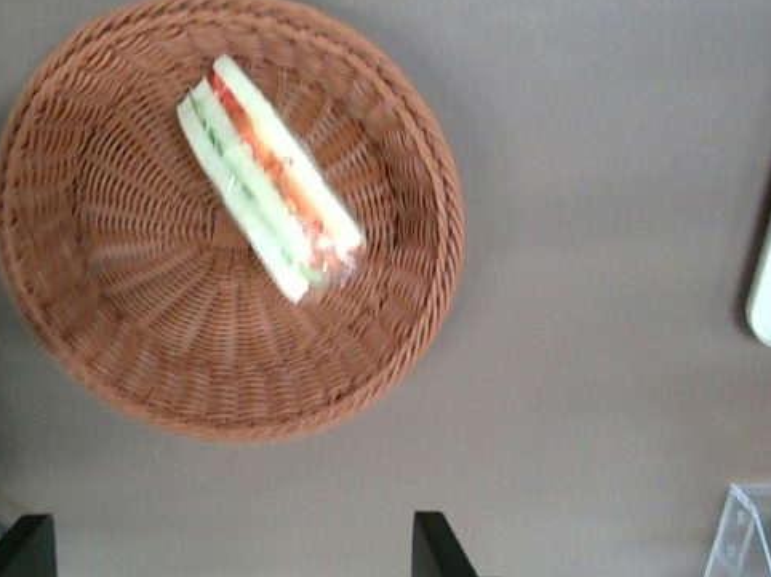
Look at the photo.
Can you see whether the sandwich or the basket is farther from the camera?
basket
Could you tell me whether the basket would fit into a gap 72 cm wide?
yes
